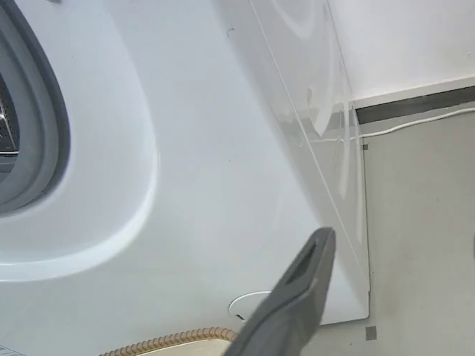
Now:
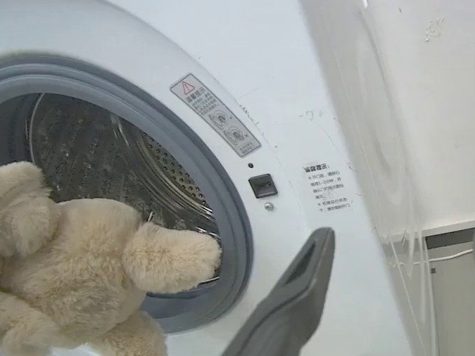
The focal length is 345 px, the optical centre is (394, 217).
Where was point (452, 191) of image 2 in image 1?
[385, 49]
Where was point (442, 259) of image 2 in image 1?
[375, 134]
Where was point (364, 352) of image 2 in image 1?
[257, 228]
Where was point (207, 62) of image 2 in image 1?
out of view
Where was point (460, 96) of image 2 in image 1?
out of view
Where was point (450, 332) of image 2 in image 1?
[380, 211]
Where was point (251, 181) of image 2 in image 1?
out of view
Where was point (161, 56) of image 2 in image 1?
out of view
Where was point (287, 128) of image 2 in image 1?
out of view
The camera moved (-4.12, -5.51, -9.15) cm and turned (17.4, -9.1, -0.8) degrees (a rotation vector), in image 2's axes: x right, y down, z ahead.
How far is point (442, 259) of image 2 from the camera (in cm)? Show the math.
Same point in image 1: (375, 134)
Lens distortion: small
With the camera's turn undone = (375, 134) rotated by (-17.4, 9.1, 0.8) degrees = (431, 241)
Shift in y = 241 - 259 = -18 px
Pixels from centre = 241 - 217 = 24 px
Depth = (focal length · move down - pixels from centre · move ahead) / shift = (345 · (-5.51) - 24 · (-9.15)) / (-18) = (-1900.95 - (-219.6)) / (-18) = -1681.35 / (-18) = 93.4 cm
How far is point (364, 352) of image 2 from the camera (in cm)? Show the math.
Same point in image 1: (257, 228)
Lens distortion: small
With the camera's turn undone = (257, 228) rotated by (-17.4, 9.1, 0.8) degrees = (311, 333)
Shift in x = 311 - 364 = -53 px
Pixels from centre = 311 - 394 = -83 px
Depth = (focal length · move right - pixels from centre · move ahead) / shift = (345 · (-4.12) - (-83) · (-9.15)) / (-53) = (-1421.4 - 759.45) / (-53) = -2180.85 / (-53) = 41.1 cm
